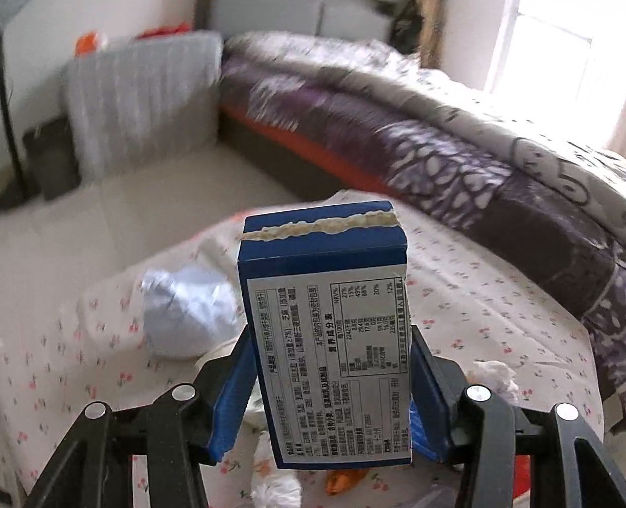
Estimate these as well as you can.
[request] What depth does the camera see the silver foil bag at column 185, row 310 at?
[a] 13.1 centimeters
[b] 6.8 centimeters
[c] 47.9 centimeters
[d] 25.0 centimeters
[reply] [d] 25.0 centimeters
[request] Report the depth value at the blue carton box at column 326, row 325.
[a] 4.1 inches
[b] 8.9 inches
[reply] [a] 4.1 inches
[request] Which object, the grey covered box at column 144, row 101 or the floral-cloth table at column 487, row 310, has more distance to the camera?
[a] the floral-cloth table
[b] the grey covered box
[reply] [b] the grey covered box
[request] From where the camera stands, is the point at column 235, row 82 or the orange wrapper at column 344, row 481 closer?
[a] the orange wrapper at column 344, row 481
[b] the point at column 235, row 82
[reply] [a] the orange wrapper at column 344, row 481
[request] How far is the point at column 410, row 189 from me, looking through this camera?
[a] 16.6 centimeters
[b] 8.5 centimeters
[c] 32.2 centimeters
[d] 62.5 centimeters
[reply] [d] 62.5 centimeters
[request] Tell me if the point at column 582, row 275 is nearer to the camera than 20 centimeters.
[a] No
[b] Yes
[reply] [a] No
